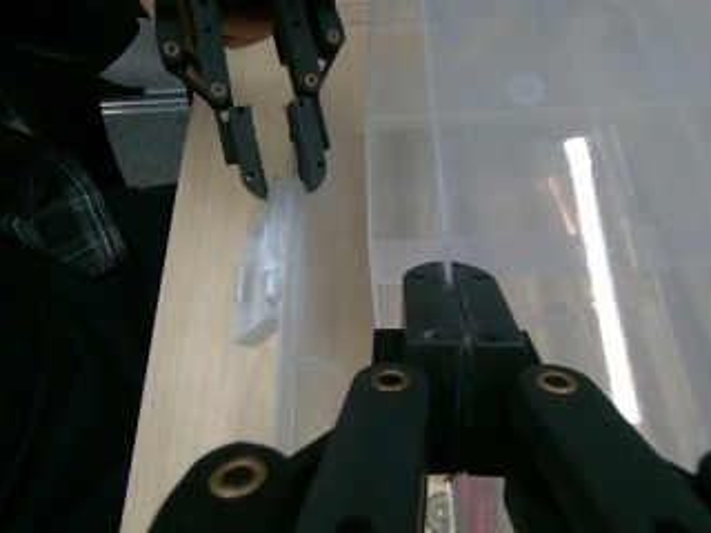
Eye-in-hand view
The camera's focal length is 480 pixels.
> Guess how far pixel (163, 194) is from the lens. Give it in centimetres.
43.2 centimetres
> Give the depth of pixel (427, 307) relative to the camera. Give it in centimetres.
8.9 centimetres
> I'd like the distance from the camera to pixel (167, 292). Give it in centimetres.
32.0 centimetres
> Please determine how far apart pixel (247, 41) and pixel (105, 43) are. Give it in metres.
0.196 metres
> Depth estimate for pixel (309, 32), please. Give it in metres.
0.214 metres
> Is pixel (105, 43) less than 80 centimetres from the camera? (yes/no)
yes
